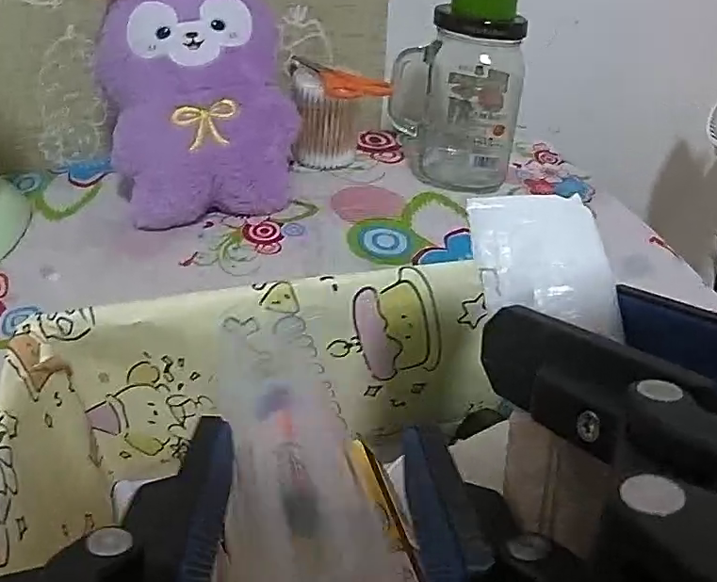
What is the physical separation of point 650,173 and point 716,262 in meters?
0.16

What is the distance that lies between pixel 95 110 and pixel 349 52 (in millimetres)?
238

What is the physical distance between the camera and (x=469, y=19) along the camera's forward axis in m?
0.38

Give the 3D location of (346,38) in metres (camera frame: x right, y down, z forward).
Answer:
(-0.008, -0.232, 0.498)

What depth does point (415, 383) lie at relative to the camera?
0.22 meters

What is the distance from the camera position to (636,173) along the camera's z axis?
2.381ft

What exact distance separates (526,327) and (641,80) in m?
0.68

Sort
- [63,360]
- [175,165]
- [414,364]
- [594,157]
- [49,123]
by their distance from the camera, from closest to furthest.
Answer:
[63,360] → [414,364] → [175,165] → [49,123] → [594,157]

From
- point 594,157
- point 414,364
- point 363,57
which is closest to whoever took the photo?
point 414,364

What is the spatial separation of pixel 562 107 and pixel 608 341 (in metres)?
0.61

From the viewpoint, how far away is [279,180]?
1.339ft

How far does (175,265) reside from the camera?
0.36m

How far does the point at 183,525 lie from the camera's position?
8.1 centimetres

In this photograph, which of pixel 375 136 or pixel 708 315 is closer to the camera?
pixel 708 315

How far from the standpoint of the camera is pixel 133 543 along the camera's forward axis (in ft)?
0.24

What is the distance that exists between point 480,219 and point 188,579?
9.5 cm

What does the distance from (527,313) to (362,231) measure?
0.30 m

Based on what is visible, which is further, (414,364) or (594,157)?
(594,157)

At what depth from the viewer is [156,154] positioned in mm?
366

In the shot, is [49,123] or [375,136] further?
[375,136]

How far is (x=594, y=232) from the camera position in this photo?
5.22 inches

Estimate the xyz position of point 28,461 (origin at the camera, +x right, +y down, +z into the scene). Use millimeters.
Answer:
(-94, 50, 142)

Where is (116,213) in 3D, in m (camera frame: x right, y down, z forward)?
(-0.182, -0.059, 0.409)
